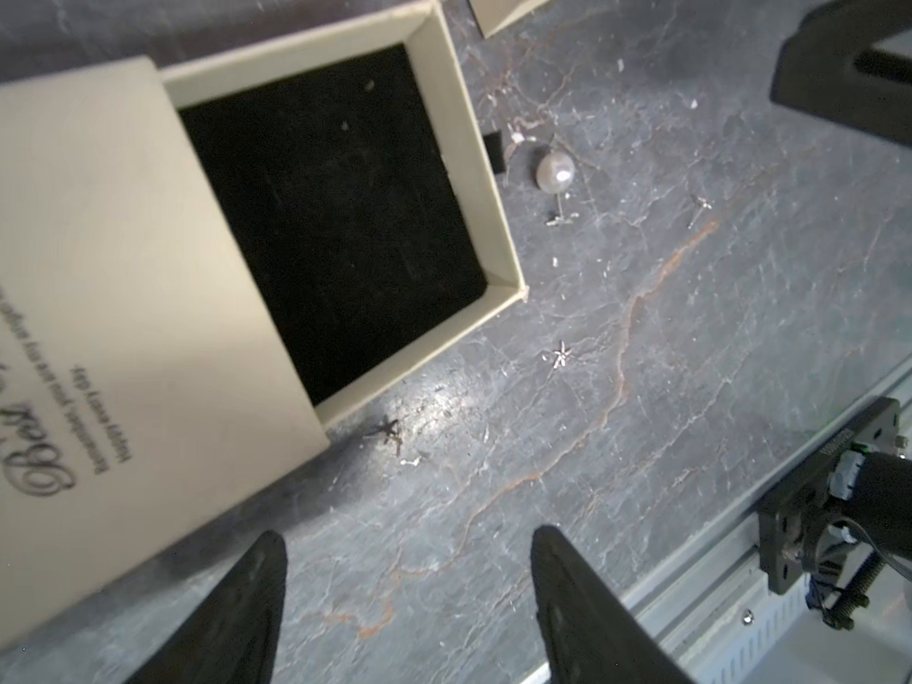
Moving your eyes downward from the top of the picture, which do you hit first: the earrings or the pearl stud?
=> the pearl stud
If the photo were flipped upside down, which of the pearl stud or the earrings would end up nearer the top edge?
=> the earrings
